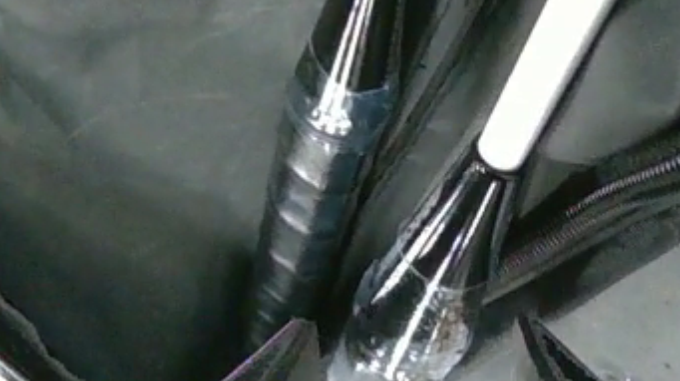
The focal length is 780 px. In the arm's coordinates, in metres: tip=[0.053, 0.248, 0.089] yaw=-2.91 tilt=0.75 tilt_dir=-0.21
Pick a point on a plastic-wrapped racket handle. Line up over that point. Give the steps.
Plastic-wrapped racket handle: pixel (397, 318)
Going straight down, the gripper lands at: (417, 332)
Gap right in the picture ≈ 0.000 m
Gap up in the picture ≈ 0.007 m
Picture right, in the arm's axes = (cos(yaw), sin(yaw)) = (cos(-2.91), sin(-2.91)) = (-0.973, -0.230)
Picture up, in the arm's axes = (-sin(yaw), cos(yaw)) = (0.230, -0.973)
Move = gap right * picture right + gap up * picture up = 0.000 * (-0.973, -0.230) + 0.007 * (0.230, -0.973) = (0.002, -0.007) m
New position = tip + move = (0.053, 0.248) + (0.002, -0.007) = (0.055, 0.241) m
Length of the move = sqrt(0.002^2 + (-0.007)^2) = 0.007 m
Already lined up (within 0.02 m)? 0.007 < 0.02, so yes
